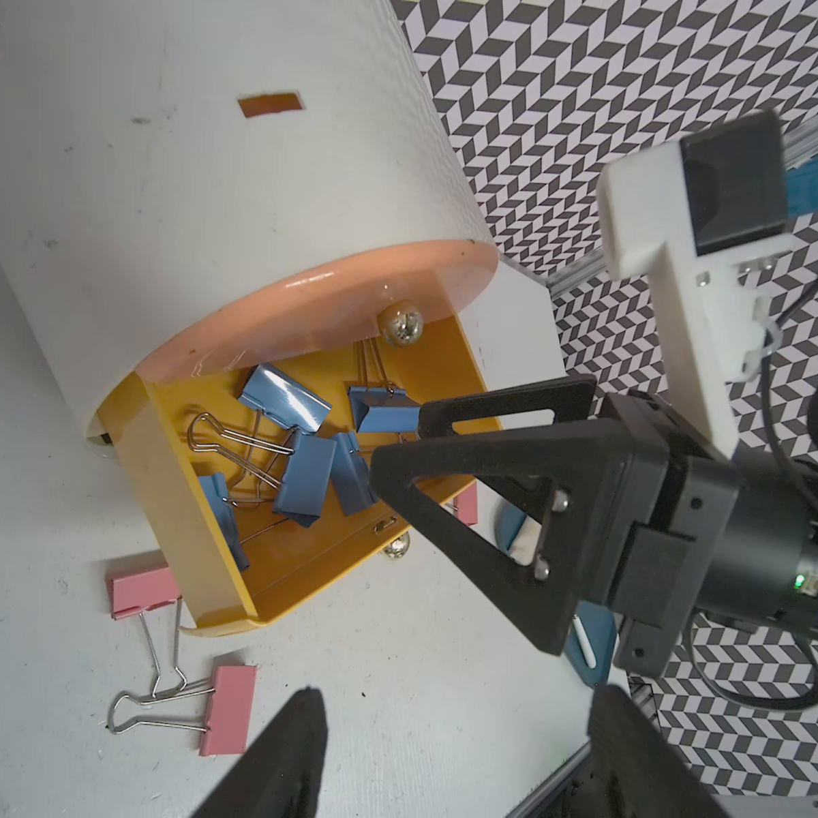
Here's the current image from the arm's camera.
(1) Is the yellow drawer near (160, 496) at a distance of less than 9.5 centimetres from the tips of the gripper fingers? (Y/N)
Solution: N.
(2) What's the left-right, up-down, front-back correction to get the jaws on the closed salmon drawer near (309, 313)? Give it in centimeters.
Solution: 5.1 centimetres left / 4.7 centimetres up / 12.5 centimetres forward.
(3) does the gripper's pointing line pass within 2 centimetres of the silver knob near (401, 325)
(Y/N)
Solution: N.
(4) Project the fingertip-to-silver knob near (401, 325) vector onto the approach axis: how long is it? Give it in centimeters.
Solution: 16.8 centimetres.
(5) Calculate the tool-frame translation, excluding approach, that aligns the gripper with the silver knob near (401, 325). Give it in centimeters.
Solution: 1.7 centimetres left / 3.1 centimetres up.
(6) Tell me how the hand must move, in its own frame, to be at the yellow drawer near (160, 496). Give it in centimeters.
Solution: 13.0 centimetres left / 3.1 centimetres down / 11.7 centimetres forward.
